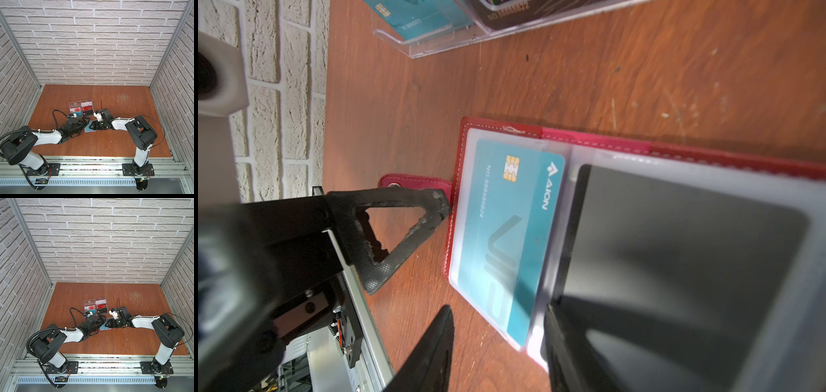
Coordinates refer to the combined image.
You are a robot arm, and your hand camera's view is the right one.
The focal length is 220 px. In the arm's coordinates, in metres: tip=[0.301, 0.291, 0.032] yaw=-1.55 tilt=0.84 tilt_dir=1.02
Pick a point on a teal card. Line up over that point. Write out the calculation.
Teal card: pixel (504, 220)
Going straight down, the gripper lands at: (519, 302)
Error right in the image ≈ -0.009 m
Error up in the image ≈ 0.035 m
Image right, in the arm's axes = (cos(yaw), sin(yaw)) = (cos(-1.55), sin(-1.55)) = (0.021, -1.000)
Image up, in the arm's axes = (-sin(yaw), cos(yaw)) = (1.000, 0.021)
Move = error right × image right + error up × image up = -0.009 × (0.021, -1.000) + 0.035 × (1.000, 0.021) = (0.035, 0.010) m
Goal = tip + move = (0.301, 0.291) + (0.035, 0.010) = (0.336, 0.301) m
Length of the move = √(0.035² + 0.010²) = 0.036 m
Lined up already (within 0.02 m)? 0.036 ≥ 0.02, so no
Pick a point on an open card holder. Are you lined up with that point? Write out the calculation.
Open card holder: pixel (588, 139)
Going straight down, the gripper lands at: (519, 302)
Error right in the image ≈ 0.029 m
Error up in the image ≈ 0.069 m
Image right, in the arm's axes = (cos(yaw), sin(yaw)) = (cos(-1.55), sin(-1.55)) = (0.021, -1.000)
Image up, in the arm's axes = (-sin(yaw), cos(yaw)) = (1.000, 0.021)
Move = error right × image right + error up × image up = 0.029 × (0.021, -1.000) + 0.069 × (1.000, 0.021) = (0.070, -0.028) m
Goal = tip + move = (0.301, 0.291) + (0.070, -0.028) = (0.371, 0.263) m
Length of the move = √(0.070² + (-0.028)²) = 0.075 m
Lined up (within 0.02 m)? 0.075 ≥ 0.02, so no
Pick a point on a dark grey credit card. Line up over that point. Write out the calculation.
Dark grey credit card: pixel (673, 254)
Going straight down, the gripper lands at: (519, 302)
Error right in the image ≈ 0.057 m
Error up in the image ≈ 0.035 m
Image right, in the arm's axes = (cos(yaw), sin(yaw)) = (cos(-1.55), sin(-1.55)) = (0.021, -1.000)
Image up, in the arm's axes = (-sin(yaw), cos(yaw)) = (1.000, 0.021)
Move = error right × image right + error up × image up = 0.057 × (0.021, -1.000) + 0.035 × (1.000, 0.021) = (0.036, -0.056) m
Goal = tip + move = (0.301, 0.291) + (0.036, -0.056) = (0.337, 0.235) m
Length of the move = √(0.036² + (-0.056)²) = 0.067 m
Lined up already (within 0.02 m)? 0.067 ≥ 0.02, so no
